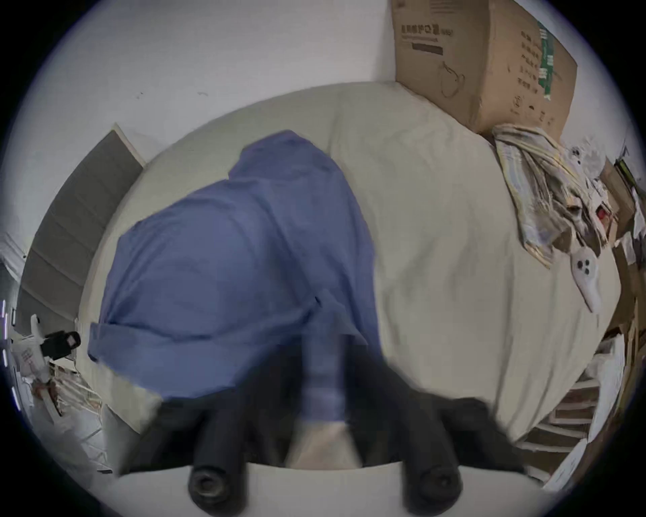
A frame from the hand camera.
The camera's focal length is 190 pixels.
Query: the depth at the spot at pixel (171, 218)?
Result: Roughly 30.5 cm.
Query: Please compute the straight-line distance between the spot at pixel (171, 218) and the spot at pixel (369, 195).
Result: Roughly 37.7 cm.
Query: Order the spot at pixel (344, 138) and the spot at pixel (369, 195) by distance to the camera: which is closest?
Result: The spot at pixel (369, 195).
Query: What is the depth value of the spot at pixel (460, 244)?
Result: Roughly 20.0 cm.
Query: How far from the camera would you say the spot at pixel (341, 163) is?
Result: Roughly 29.9 cm.
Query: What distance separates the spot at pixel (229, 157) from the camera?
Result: Roughly 39.5 cm.
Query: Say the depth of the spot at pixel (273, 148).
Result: Roughly 34.4 cm.
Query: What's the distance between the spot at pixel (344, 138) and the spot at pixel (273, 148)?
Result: Roughly 14.7 cm.
